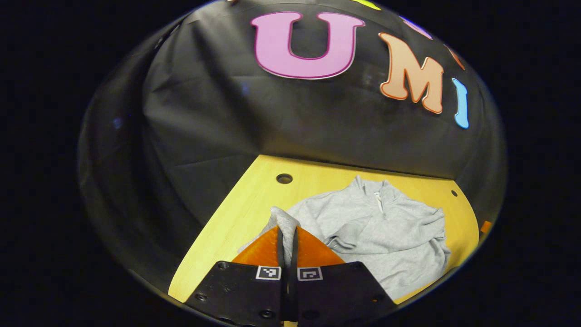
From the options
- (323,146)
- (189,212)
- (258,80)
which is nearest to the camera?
(258,80)

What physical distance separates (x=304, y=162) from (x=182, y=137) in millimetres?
461

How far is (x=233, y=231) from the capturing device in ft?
0.89

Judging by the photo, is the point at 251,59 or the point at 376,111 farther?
the point at 376,111

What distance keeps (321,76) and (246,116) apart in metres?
0.27

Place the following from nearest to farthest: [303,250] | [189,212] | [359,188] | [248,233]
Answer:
1. [303,250]
2. [248,233]
3. [359,188]
4. [189,212]

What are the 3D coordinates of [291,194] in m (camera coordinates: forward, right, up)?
(0.390, 0.004, -0.089)

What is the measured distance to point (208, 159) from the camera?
480 millimetres

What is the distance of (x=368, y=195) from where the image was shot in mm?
378

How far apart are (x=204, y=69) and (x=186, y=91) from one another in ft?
0.33

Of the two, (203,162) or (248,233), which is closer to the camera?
(248,233)

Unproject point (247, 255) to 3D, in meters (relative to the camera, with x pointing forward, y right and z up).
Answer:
(0.081, -0.030, -0.071)

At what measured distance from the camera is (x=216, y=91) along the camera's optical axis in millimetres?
360

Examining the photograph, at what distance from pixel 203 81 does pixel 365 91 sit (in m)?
0.50

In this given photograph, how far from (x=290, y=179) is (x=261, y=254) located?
1.192 feet

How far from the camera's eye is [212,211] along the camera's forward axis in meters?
0.61

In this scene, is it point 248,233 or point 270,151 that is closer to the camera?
point 248,233

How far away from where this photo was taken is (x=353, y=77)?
0.31 m

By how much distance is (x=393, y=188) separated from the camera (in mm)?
368

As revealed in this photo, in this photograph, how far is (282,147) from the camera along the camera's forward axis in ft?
1.64

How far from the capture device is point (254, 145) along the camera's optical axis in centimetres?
50.3

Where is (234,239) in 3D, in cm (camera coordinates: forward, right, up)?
(25.6, -11.8, -17.6)

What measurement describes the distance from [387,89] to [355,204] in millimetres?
398
